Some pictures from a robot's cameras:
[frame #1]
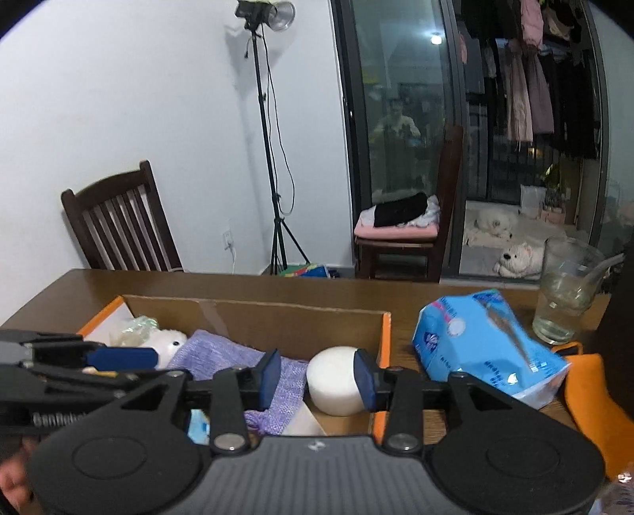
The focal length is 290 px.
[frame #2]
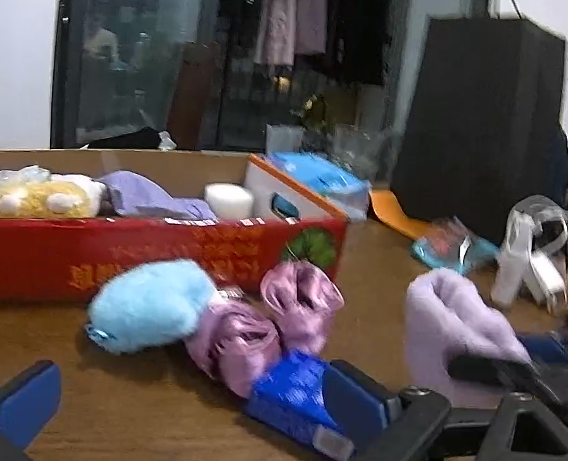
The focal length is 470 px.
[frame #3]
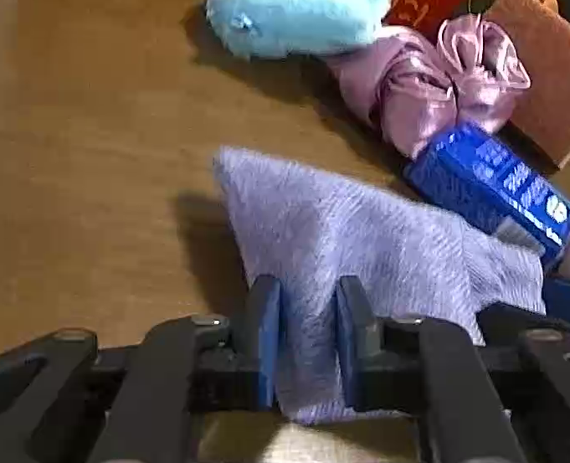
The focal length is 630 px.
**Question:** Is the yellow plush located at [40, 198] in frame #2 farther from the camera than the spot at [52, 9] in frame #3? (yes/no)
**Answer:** Yes

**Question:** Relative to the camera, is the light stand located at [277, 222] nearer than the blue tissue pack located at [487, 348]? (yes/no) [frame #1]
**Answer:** No

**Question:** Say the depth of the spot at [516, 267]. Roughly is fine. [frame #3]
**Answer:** ~0.2 m

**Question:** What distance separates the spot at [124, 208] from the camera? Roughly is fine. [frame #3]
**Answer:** ~0.2 m

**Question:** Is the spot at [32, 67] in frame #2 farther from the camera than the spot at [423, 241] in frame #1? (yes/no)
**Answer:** Yes

